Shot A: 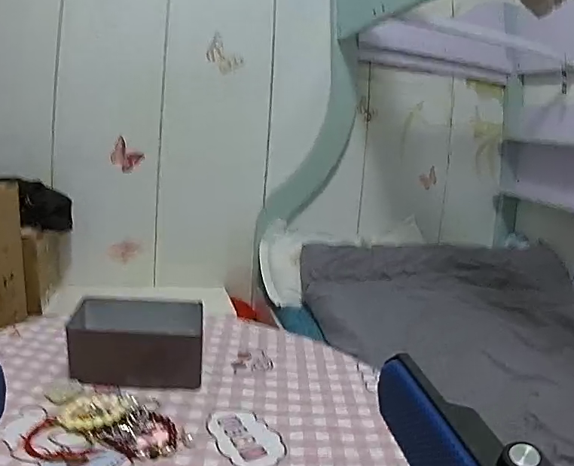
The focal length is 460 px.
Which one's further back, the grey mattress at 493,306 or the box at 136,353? the grey mattress
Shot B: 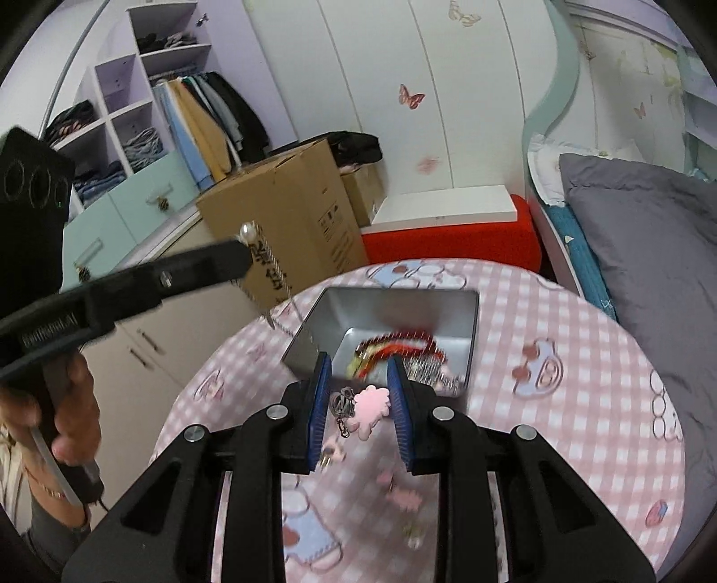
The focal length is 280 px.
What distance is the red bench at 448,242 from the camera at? 3.5ft
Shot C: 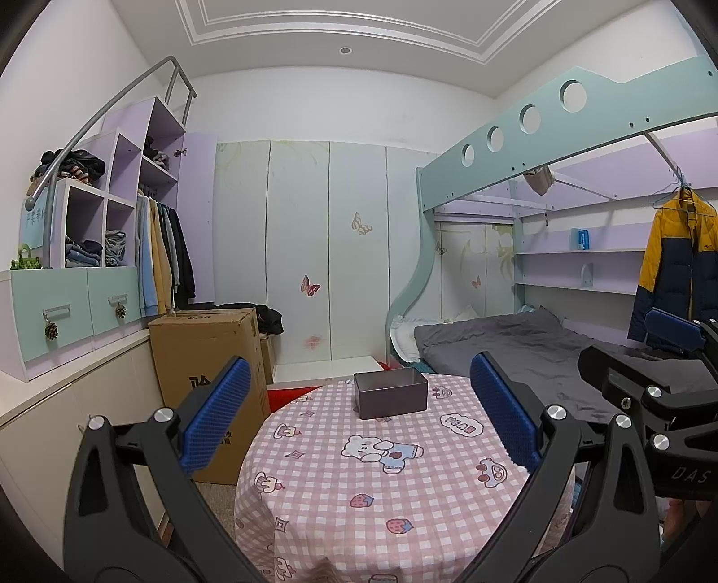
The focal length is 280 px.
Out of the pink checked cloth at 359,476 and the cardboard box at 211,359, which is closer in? the pink checked cloth
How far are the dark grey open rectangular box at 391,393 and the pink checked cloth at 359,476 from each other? 0.6ft
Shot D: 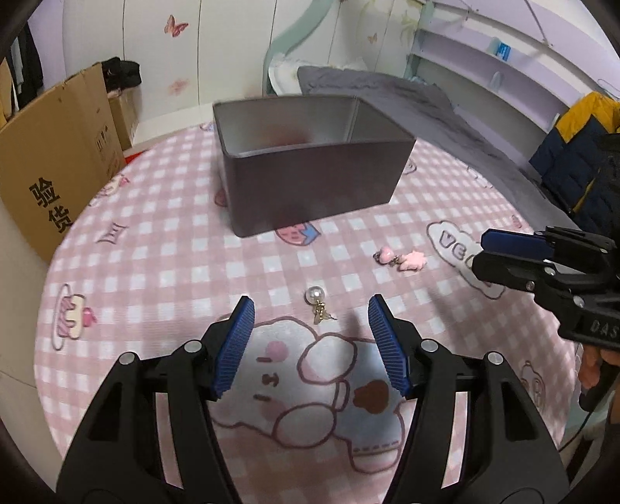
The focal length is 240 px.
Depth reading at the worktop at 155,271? 0.4ft
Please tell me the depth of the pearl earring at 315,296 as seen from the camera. 0.5ft
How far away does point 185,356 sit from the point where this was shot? 0.2ft
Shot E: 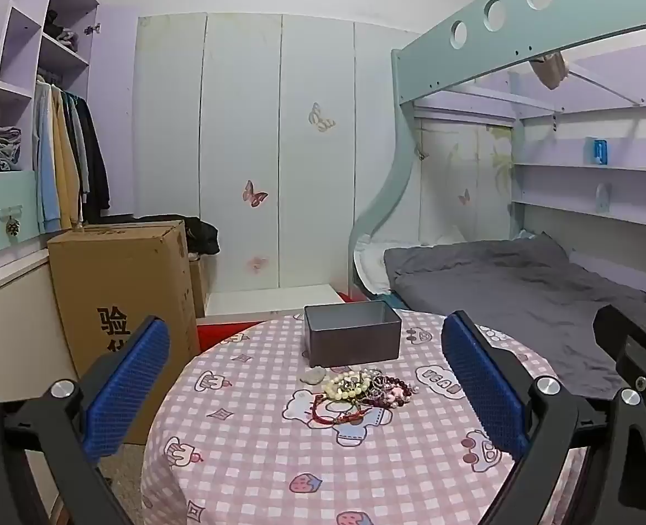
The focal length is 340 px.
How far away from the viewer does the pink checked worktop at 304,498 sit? 0.9ft
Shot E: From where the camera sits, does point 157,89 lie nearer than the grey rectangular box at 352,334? nope
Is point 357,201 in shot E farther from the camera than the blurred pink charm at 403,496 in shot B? yep
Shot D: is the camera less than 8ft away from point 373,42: yep
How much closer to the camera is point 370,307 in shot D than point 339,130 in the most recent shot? 5.0ft
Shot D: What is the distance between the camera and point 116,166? 2.0ft
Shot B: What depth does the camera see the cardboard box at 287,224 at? 2.6ft
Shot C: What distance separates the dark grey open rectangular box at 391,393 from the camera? 1.7ft
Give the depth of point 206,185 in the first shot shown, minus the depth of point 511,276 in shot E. 1.0ft
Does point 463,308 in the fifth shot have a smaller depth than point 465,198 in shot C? yep
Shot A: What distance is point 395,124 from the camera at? 5.9ft
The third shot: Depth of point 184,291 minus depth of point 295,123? -1.1ft
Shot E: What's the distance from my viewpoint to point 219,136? 5.0ft
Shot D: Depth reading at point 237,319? 0.3ft
